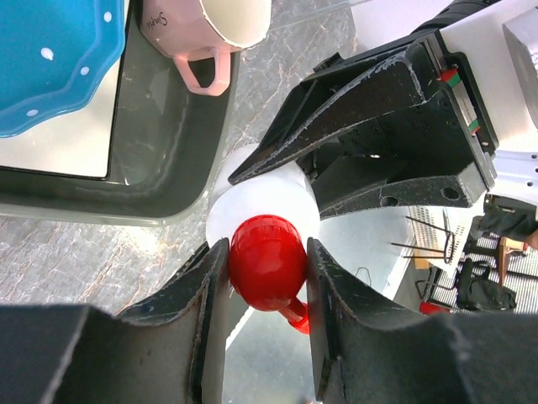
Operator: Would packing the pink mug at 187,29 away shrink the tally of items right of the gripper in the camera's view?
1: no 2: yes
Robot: 1
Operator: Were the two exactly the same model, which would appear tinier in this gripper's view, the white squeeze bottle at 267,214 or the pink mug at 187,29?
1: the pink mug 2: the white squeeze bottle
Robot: 1
